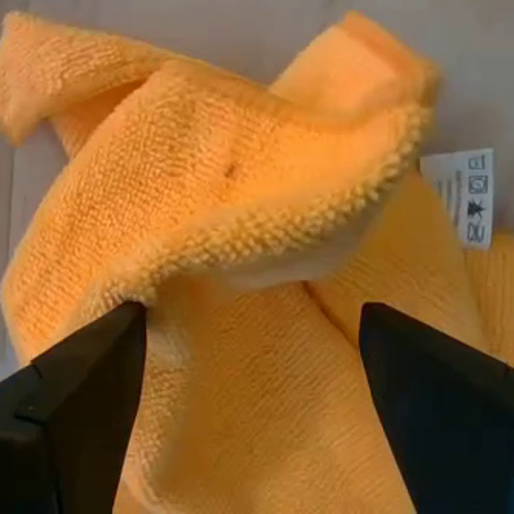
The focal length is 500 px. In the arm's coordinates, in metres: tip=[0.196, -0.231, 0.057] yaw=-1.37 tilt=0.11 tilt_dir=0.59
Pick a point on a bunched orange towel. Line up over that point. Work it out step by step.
Bunched orange towel: at (226, 191)
Where the gripper would land: (252, 246)
Offset right in the picture ≈ -0.008 m
Offset up in the picture ≈ 0.028 m
Picture right, in the arm's axes = (cos(yaw), sin(yaw)) = (cos(-1.37), sin(-1.37)) = (0.199, -0.980)
Picture up, in the arm's axes = (-sin(yaw), cos(yaw)) = (0.980, 0.199)
Move = offset right * picture right + offset up * picture up = -0.008 * (0.199, -0.980) + 0.028 * (0.980, 0.199) = (0.026, 0.013) m
Goal = tip + move = (0.196, -0.231) + (0.026, 0.013) = (0.222, -0.218) m
Distance to move = sqrt(0.026^2 + 0.013^2) = 0.029 m
Already lined up (within 0.02 m)? 0.029 >= 0.02, so no
